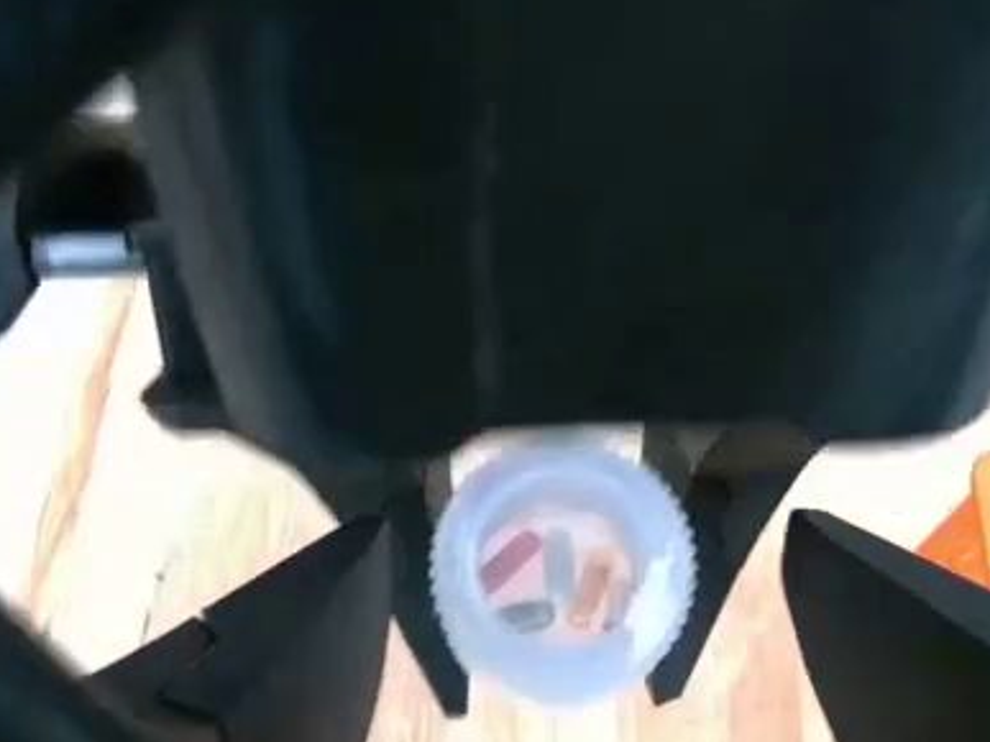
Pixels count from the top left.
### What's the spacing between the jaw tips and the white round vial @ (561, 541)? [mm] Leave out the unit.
3

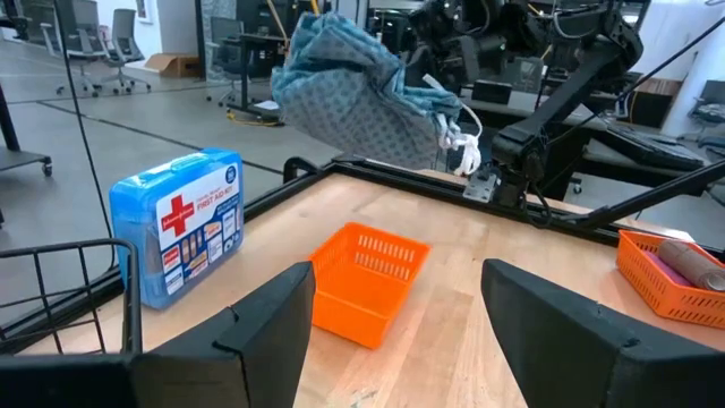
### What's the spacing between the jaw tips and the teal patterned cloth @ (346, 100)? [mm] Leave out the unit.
399

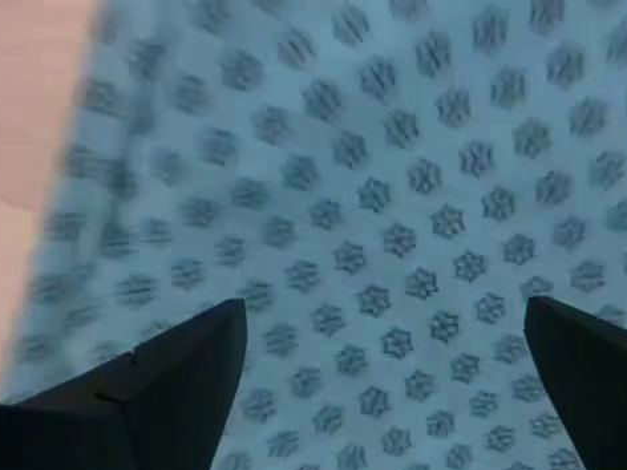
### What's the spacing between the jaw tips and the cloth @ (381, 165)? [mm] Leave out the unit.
48

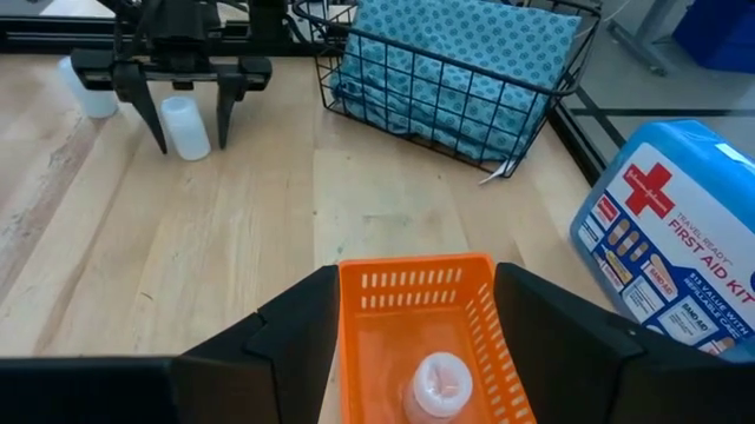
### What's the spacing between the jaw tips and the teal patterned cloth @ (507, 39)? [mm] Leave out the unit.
421

